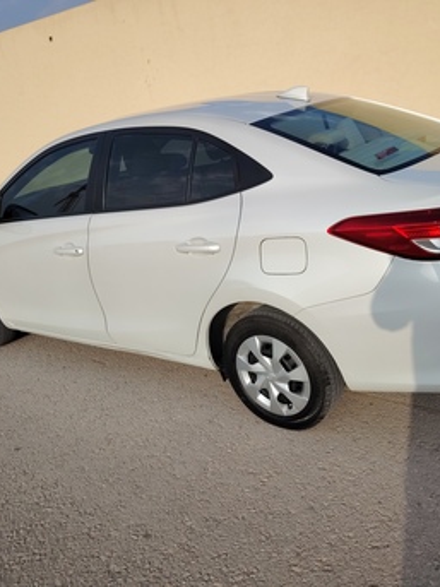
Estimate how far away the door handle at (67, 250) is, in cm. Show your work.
Endpoints: (54, 249), (84, 250)
Physical span ≈ 16.4 cm
Span in the image = √((84 - 54)² + (250 - 249)²) = 30 px
Focal length ≈ 540 px
Distance = focal length · physical span / span in the image = 540 · 16.4 / 30 = 295.2 cm
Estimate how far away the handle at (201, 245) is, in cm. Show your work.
Endpoints: (176, 246), (220, 246)
Physical span ≈ 19.4 cm
Span in the image = 220 - 176 = 44 px
Distance = focal length · physical span / span in the image = 540 · 19.4 / 44 = 238.1 cm
